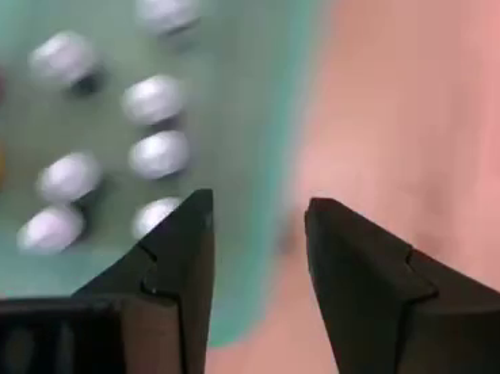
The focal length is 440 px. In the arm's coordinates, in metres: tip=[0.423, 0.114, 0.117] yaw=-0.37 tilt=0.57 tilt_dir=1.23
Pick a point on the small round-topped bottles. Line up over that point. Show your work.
Small round-topped bottles: at (152, 152)
Going straight down, the gripper lands at: (252, 220)
Error right in the picture ≈ -0.043 m
Error up in the picture ≈ 0.028 m
Picture right, in the arm's axes = (cos(yaw), sin(yaw)) = (cos(-0.37), sin(-0.37)) = (0.932, -0.362)
Picture up, in the arm's axes = (-sin(yaw), cos(yaw)) = (0.362, 0.932)
Move = error right × picture right + error up × picture up = -0.043 × (0.932, -0.362) + 0.028 × (0.362, 0.932) = (-0.030, 0.042) m
New position = tip + move = (0.423, 0.114) + (-0.030, 0.042) = (0.393, 0.156) m
Length of the move = √((-0.030)² + 0.042²) = 0.052 m
Lined up before moving (within 0.02 m)? 0.052 ≥ 0.02, so no
